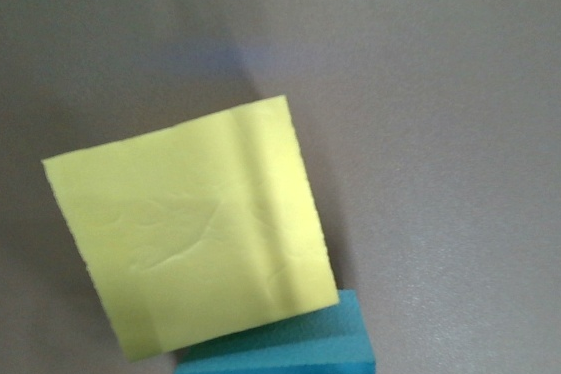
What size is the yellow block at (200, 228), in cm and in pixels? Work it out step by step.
True span ≈ 6.1 cm
Opposite edges: (85, 260), (312, 198)
Span in the image = √((312 − 85)² + (260 − 198)²) = 235 px
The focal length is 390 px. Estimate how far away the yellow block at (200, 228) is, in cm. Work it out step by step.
Depth = focal length × true span / span in the image = 390 × 6.1 / 235 = 10.1 cm
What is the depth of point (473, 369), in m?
0.187
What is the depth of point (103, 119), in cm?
15.6
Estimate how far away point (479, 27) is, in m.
0.154
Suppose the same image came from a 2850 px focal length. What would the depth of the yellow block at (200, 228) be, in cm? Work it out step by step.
Depth = focal length × true span / span in the image = 2850 × 6.1 / 235 = 74.0 cm
